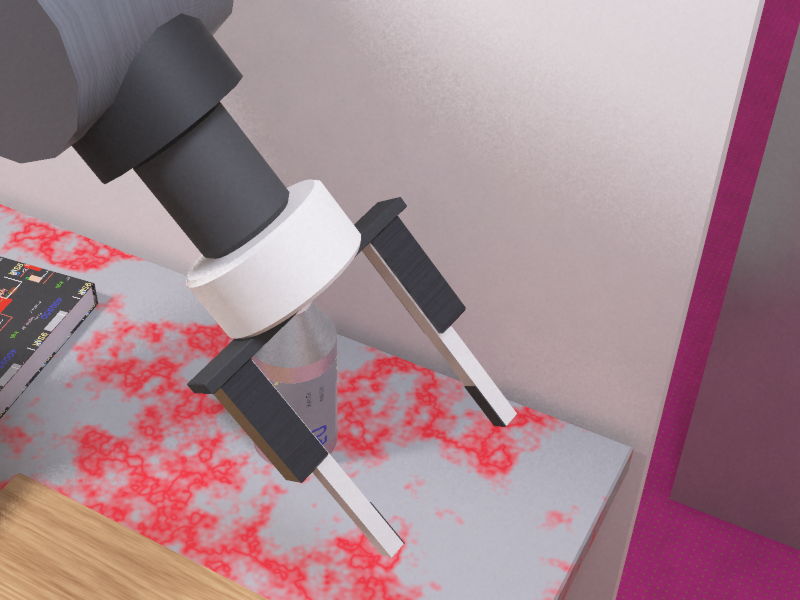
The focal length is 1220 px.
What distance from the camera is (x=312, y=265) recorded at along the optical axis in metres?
0.516

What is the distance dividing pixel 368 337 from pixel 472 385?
0.416 m

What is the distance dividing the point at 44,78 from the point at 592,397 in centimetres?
56.7

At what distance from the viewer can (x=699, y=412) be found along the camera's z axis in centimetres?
175.0

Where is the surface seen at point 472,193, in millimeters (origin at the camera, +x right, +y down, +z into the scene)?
(51, -75, 864)

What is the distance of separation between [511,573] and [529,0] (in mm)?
380

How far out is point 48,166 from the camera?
3.527ft

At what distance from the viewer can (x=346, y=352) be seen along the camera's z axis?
993 millimetres

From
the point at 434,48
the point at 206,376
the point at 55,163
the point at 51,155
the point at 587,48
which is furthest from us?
the point at 55,163

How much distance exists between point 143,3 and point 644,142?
391mm

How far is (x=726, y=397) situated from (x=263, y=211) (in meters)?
1.308

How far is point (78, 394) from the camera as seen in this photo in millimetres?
949

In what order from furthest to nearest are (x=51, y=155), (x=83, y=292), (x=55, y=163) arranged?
1. (x=55, y=163)
2. (x=83, y=292)
3. (x=51, y=155)

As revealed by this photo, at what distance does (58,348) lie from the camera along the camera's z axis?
98.5 centimetres

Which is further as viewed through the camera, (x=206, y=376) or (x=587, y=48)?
(x=587, y=48)

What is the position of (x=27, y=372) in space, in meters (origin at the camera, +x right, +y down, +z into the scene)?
(-0.290, 0.056, 0.951)

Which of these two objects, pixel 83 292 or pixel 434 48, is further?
pixel 83 292

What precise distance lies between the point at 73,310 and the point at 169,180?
0.516 metres

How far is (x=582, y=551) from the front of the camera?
85.7 centimetres

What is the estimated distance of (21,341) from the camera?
0.957 m

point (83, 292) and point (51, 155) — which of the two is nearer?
point (51, 155)

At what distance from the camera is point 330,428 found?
2.927ft

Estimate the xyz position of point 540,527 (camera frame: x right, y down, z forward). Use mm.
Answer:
(100, 161, 865)
